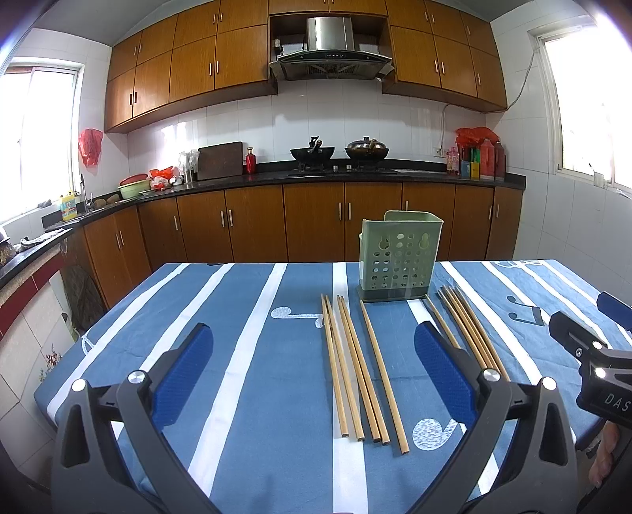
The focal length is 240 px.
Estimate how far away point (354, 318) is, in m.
0.366
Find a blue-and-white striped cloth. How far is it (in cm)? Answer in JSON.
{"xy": [255, 434], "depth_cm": 18.6}
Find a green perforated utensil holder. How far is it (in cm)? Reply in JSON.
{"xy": [398, 247], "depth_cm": 36.5}
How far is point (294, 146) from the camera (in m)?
1.864
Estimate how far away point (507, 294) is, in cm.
38.4
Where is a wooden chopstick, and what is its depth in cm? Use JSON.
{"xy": [326, 313], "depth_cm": 37.3}
